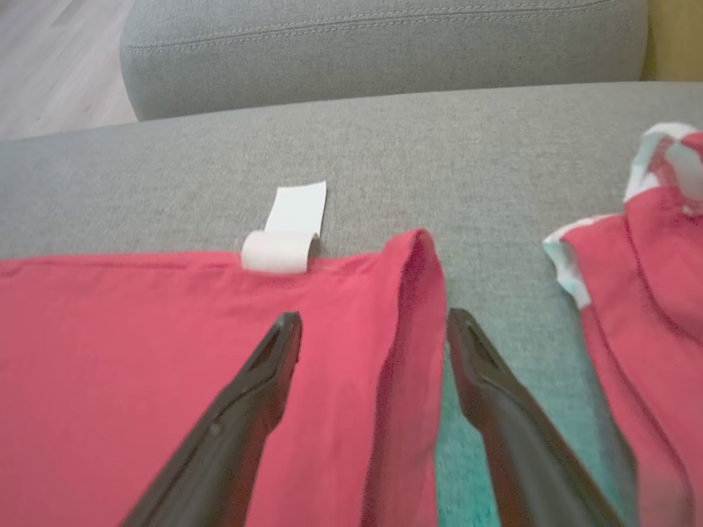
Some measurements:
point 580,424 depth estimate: 10 cm
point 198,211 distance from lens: 18 cm
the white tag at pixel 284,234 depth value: 15 cm
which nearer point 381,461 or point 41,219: Point 381,461
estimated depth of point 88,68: 111 cm
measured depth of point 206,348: 14 cm
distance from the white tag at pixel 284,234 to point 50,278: 12 cm
